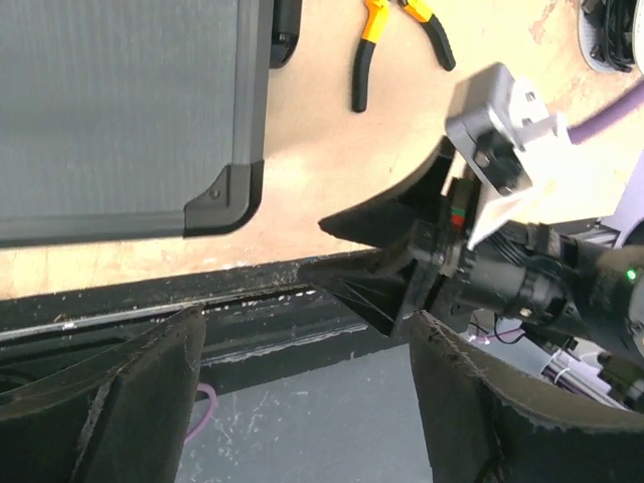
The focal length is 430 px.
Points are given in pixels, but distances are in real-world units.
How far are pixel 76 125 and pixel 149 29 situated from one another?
0.188 ft

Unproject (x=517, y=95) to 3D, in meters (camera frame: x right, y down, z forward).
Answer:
(0.085, -0.063, 0.185)

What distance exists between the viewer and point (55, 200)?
8.42 inches

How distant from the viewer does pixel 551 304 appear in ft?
0.771

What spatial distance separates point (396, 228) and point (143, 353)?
22.6 cm

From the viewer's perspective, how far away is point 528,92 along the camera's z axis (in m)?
0.191

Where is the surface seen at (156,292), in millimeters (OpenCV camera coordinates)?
(-145, 45, 382)

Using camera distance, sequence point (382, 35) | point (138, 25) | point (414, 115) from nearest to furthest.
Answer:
point (138, 25)
point (382, 35)
point (414, 115)

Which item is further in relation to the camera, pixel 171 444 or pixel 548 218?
pixel 548 218

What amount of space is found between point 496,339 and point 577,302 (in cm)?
51.6

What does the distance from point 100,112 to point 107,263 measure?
0.172 m

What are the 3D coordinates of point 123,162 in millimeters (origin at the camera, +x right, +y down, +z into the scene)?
(-102, -41, 224)

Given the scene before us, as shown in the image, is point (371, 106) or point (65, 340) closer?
point (65, 340)

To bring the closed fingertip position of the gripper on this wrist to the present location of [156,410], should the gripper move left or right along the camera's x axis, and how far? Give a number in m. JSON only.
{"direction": "left", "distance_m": 0.033}

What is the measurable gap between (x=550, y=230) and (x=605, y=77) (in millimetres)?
449

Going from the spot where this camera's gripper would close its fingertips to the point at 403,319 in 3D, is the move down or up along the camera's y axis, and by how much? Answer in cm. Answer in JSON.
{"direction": "down", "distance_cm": 2.3}

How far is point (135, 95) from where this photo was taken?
216mm

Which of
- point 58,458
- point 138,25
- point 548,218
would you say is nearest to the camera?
point 58,458

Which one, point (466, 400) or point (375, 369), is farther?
point (375, 369)

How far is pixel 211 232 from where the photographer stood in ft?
0.837

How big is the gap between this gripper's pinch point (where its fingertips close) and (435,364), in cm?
5.4

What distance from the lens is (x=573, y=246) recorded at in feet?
0.782

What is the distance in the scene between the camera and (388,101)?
0.412m

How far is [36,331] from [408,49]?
398mm

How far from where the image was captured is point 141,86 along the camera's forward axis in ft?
0.706

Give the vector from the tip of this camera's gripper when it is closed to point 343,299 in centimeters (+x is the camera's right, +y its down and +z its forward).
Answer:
(2.0, 1.4, 14.8)

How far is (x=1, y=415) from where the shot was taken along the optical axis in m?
0.061
